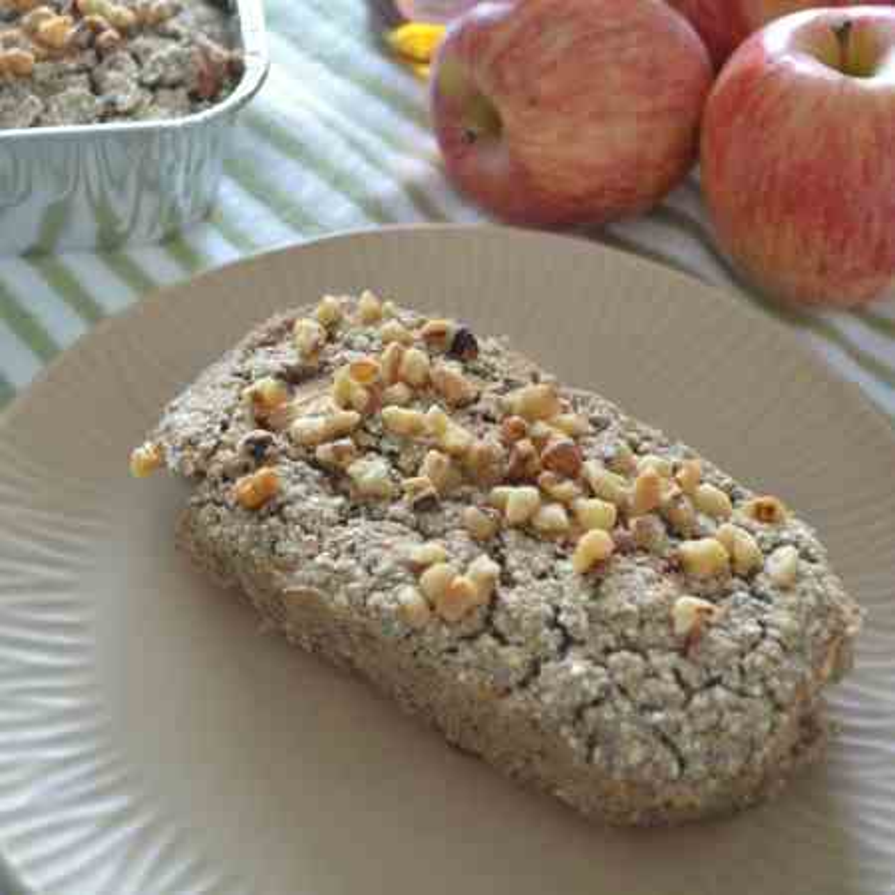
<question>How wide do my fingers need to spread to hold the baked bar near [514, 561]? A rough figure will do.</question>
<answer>approximately 0.07 metres</answer>
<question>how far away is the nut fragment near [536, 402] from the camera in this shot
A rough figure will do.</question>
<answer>approximately 0.43 metres</answer>
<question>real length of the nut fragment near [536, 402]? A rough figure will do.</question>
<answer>approximately 0.01 metres</answer>
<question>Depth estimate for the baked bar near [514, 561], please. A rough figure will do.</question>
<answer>approximately 0.40 metres</answer>
